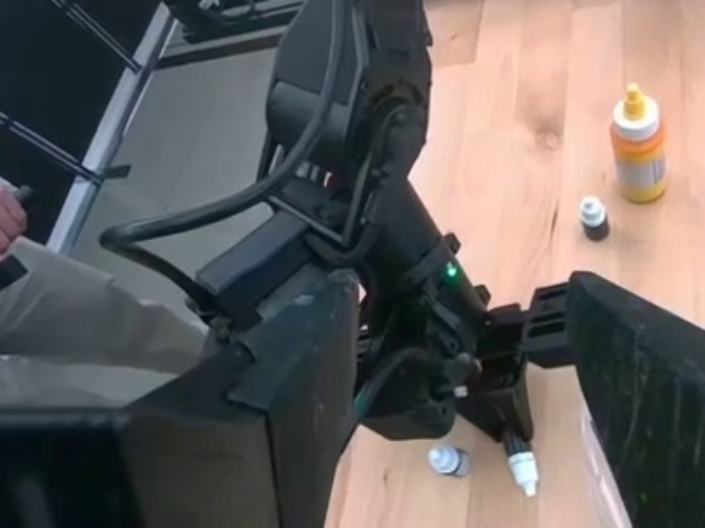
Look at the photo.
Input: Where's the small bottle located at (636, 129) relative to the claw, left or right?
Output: Should be right.
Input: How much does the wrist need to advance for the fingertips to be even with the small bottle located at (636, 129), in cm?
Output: Close to 25.8 cm.
